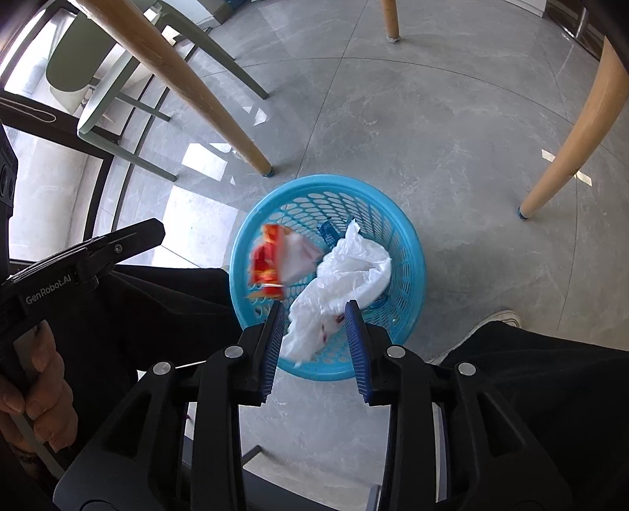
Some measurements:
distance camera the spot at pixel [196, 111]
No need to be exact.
33 cm
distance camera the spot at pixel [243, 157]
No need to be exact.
51 cm
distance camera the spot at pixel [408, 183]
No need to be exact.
51 cm
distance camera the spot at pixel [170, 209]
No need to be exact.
78 cm
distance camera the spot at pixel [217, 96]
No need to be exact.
78 cm
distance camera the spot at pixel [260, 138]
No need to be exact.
67 cm
